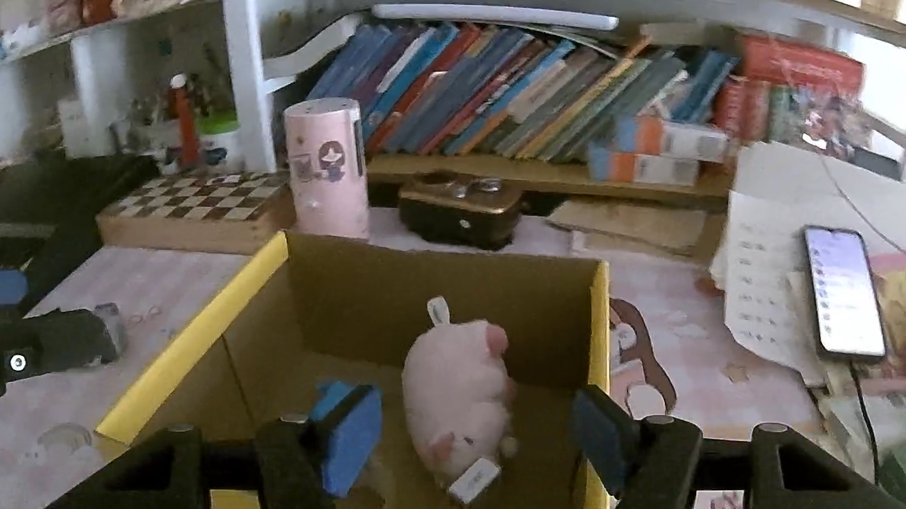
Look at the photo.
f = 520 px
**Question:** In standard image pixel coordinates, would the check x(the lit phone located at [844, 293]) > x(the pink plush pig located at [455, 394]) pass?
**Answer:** yes

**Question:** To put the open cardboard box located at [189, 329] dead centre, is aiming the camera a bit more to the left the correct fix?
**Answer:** yes

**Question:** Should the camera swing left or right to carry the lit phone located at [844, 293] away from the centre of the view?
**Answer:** left

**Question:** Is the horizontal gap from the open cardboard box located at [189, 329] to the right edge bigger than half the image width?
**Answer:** yes

